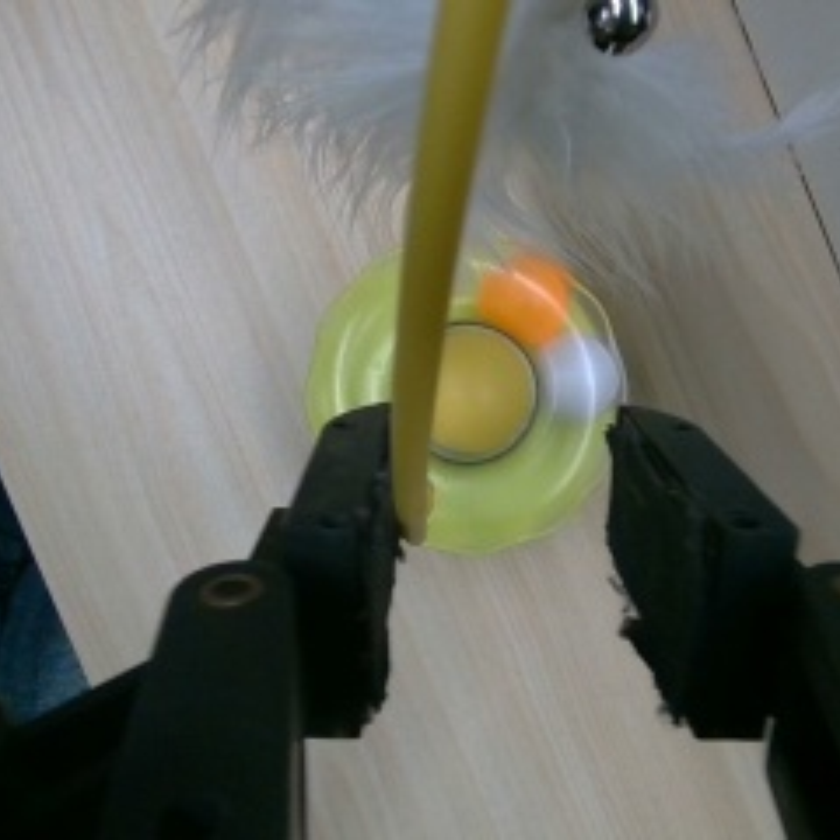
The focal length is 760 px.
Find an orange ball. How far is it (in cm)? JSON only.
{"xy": [526, 288], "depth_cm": 19.6}
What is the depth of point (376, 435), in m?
0.10
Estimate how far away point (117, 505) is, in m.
0.25
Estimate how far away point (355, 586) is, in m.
0.07
